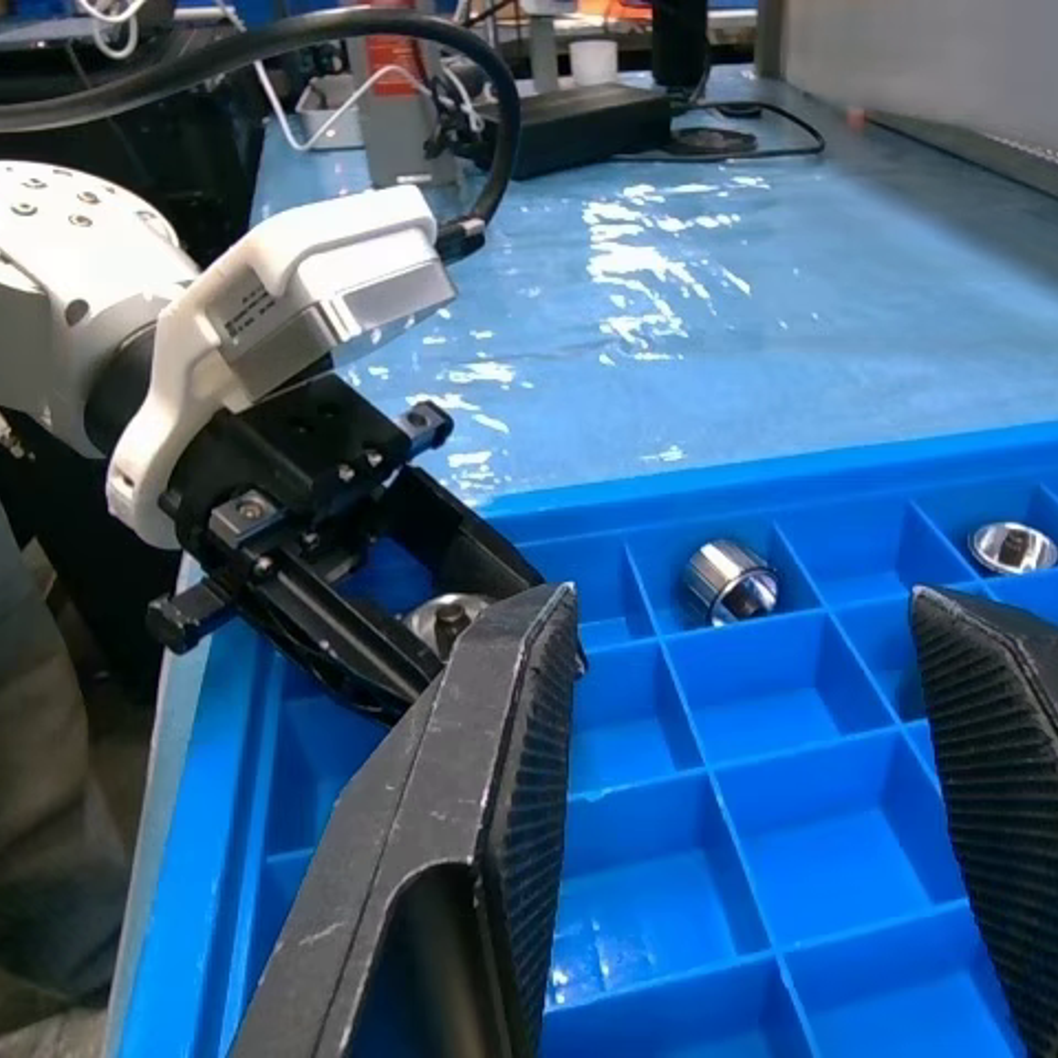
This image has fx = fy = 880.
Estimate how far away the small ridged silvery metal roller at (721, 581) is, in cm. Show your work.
Physical size: about 2.8 cm
Opposite edges: (683, 591), (771, 570)
Size in pixels = sqrt((771 - 683)^2 + (591 - 570)^2) = 90 px
Distance from the camera = focal length * physical size / size in pixels = 880 * 2.8 / 90 = 27.4 cm
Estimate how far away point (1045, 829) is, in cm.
7.0
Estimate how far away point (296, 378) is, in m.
0.21
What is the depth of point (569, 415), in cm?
43.1
